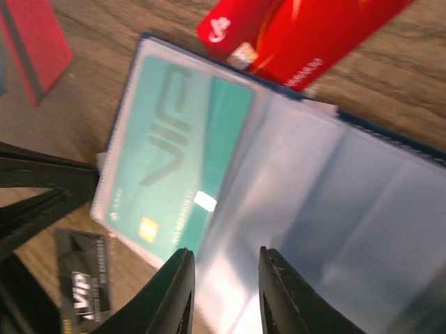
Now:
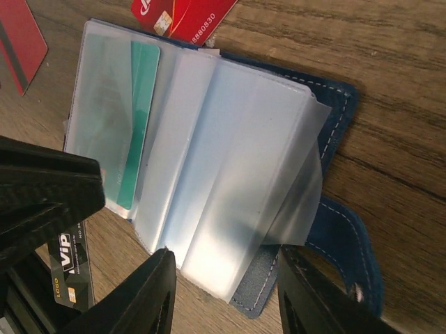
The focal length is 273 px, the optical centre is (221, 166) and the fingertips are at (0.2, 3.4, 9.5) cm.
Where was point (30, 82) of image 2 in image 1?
[46, 92]
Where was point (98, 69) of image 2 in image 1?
[158, 101]
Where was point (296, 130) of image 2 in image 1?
out of view
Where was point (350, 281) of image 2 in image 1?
out of view
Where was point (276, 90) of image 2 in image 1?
[432, 182]
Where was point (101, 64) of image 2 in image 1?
[163, 96]
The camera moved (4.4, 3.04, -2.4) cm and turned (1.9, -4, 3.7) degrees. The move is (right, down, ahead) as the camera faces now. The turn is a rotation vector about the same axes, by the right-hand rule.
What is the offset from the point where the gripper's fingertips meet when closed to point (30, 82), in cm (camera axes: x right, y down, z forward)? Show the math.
Same point in image 1: (46, 92)
Lens distortion: small
Corrected for the turn = (46, 92) rotated by (-1.9, 4, -3.7) degrees = (69, 115)
Parallax in x = 69 - 30 = 39 px
Pixels from centre = 69 - 221 = -152 px
Depth = (focal length * move right - pixels from centre * move ahead) / parallax = (273 * 4.4 - (-152) * (-2.4)) / 39 = (1201.2 - 364.8) / 39 = 836.4 / 39 = 21.4 cm
Right of the camera: about -15.2 cm
Down from the camera: about -6.7 cm
Offset = (right, down, depth) - fingertips = (-15.2, -6.7, 21.4) - (0.2, 3.4, 9.5) = (-15.4, -10.1, 11.9) cm
Would closing now pinch that exact spot? no
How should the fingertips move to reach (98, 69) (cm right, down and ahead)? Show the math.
Same point in image 1: (158, 101)
Lens distortion: small
Corrected for the turn = (158, 101) rotated by (-1.9, 4, -3.7) degrees = (174, 115)
Parallax in x = 174 - 98 = 76 px
Pixels from centre = 174 - 221 = -47 px
Depth = (focal length * move right - pixels from centre * move ahead) / parallax = (273 * 4.4 - (-47) * (-2.4)) / 76 = (1201.2 - 112.8) / 76 = 1088.4 / 76 = 14.3 cm
Right of the camera = (x - centre x) * depth / focal length = (98 - 221) * 14.3 / 273 = -6.4 cm
Down from the camera = (y - centre y) * depth / focal length = (69 - 166) * 14.3 / 273 = -5.1 cm
Offset = (right, down, depth) - fingertips = (-6.4, -5.1, 14.3) - (0.2, 3.4, 9.5) = (-6.6, -8.5, 4.8) cm
Would closing now pinch that exact spot? no
